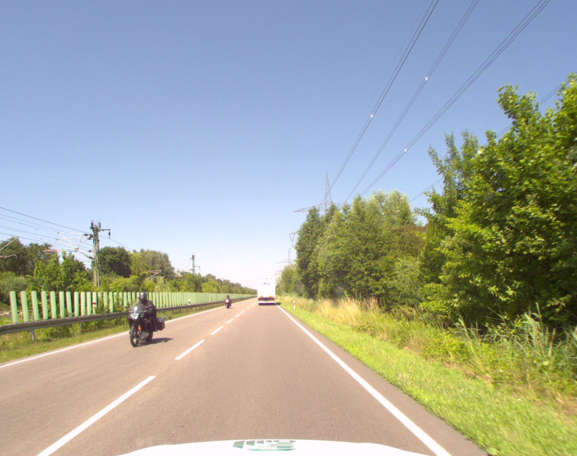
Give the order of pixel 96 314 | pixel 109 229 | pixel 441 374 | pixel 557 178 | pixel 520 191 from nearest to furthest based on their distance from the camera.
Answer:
pixel 441 374 < pixel 557 178 < pixel 520 191 < pixel 96 314 < pixel 109 229

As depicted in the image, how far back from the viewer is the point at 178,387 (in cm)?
594

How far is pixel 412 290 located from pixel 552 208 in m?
7.84

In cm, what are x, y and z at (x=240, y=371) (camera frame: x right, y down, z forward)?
(-97, 284, 739)

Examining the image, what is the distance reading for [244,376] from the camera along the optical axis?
6974mm

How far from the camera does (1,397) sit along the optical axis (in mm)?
5447

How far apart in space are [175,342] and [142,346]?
1211 millimetres

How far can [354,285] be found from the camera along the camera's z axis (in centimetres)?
2685

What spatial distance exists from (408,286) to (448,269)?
11.4 feet

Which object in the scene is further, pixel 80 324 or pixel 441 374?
pixel 80 324

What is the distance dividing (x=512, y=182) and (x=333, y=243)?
2273 centimetres

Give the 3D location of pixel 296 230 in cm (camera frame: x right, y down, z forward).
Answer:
(90, 52, 4710)

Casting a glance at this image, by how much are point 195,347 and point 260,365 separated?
3.74 m

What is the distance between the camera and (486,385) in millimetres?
5647

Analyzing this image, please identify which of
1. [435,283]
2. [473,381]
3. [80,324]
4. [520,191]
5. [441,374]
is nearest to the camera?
[473,381]

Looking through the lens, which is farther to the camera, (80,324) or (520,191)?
(80,324)

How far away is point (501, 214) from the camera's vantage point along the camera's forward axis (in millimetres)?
10346

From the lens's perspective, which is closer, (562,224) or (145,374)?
(145,374)

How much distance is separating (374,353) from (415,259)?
13460mm

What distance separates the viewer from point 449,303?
12064 mm

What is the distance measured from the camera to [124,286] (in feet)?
101

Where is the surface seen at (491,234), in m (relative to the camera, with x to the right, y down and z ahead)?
(5.15, 0.24, 10.42)

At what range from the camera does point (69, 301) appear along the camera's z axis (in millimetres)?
17509
